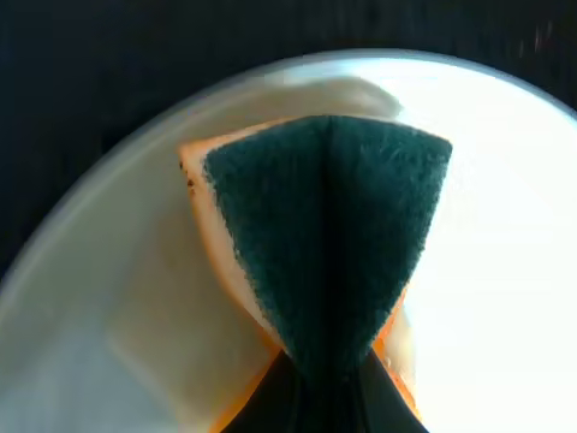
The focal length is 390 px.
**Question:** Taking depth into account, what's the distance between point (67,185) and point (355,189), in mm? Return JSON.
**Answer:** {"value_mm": 72}

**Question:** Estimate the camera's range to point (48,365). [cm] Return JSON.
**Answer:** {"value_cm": 10.4}

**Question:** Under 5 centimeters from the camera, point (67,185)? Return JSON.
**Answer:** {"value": false}

